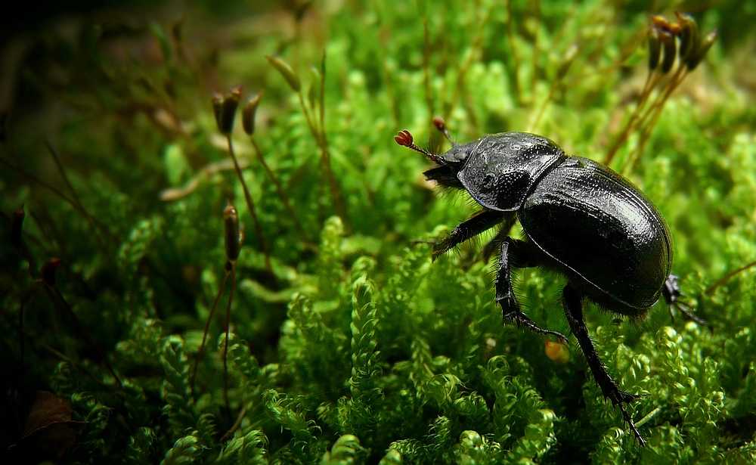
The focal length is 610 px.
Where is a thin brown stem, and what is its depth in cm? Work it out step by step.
Location: (326, 160)
Edges: (323, 65), (347, 230)
Apparent span = sqrt((347 - 323)^2 + (230 - 65)^2) = 167 px
Physical span: about 1.3 cm
Depth = focal length * physical span / apparent span = 610 * 1.3 / 167 = 4.7 cm
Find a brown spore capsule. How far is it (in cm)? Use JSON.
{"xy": [231, 232], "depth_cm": 3.4}
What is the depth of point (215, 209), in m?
0.053
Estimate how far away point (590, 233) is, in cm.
3.7
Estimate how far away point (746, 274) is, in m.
0.042
